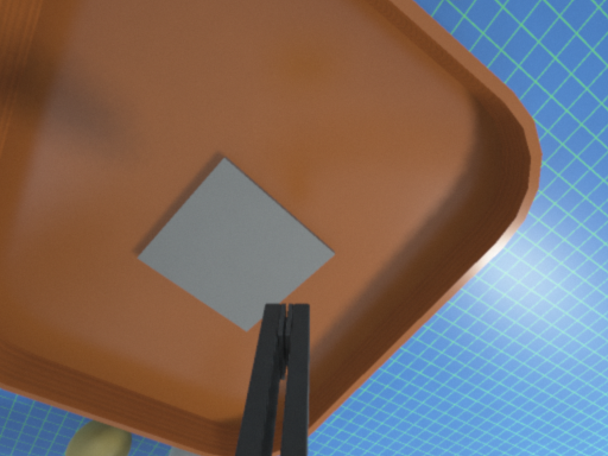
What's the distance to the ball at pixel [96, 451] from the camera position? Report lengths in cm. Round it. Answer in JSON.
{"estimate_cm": 24}

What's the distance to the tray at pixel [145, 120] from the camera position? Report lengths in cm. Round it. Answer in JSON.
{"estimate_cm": 17}

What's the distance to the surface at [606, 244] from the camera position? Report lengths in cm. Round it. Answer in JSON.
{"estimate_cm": 20}

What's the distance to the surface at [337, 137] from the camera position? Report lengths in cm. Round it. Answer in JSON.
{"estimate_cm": 17}

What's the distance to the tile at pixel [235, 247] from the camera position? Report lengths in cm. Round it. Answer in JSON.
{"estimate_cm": 20}

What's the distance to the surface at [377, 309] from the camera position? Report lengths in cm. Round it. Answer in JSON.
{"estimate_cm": 22}

